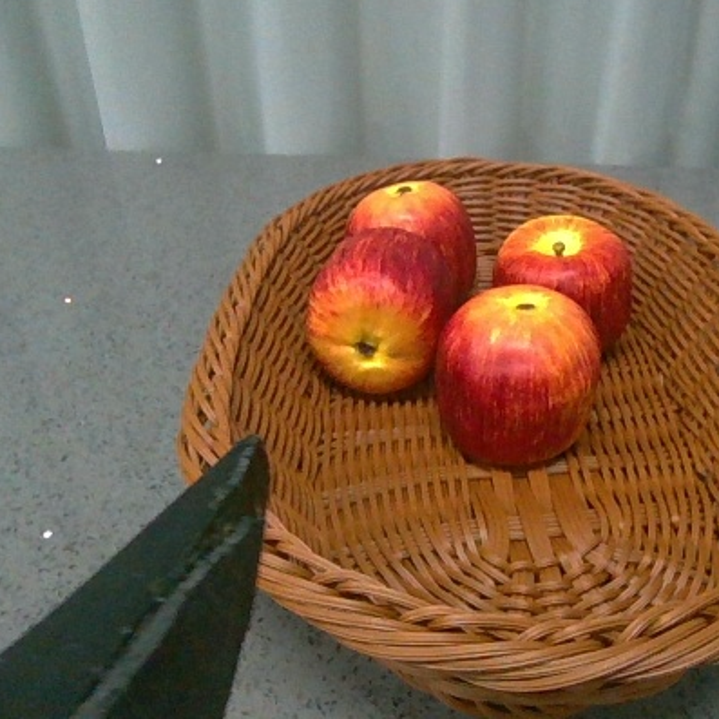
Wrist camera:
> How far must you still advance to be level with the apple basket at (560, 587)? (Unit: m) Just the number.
0.086
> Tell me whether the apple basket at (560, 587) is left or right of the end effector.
right
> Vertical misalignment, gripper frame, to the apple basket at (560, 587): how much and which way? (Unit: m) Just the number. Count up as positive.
-0.140
